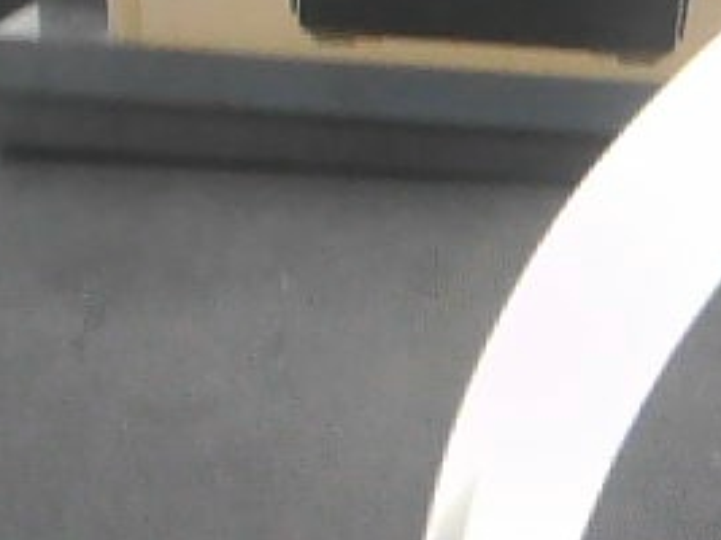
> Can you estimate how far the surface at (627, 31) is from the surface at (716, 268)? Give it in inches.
29.8 inches
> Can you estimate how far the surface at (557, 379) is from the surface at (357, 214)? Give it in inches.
28.2 inches
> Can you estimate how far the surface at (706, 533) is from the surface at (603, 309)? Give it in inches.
19.8 inches
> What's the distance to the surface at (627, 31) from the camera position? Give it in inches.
The depth is 32.5 inches.
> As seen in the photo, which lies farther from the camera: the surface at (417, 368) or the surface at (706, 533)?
The surface at (417, 368).
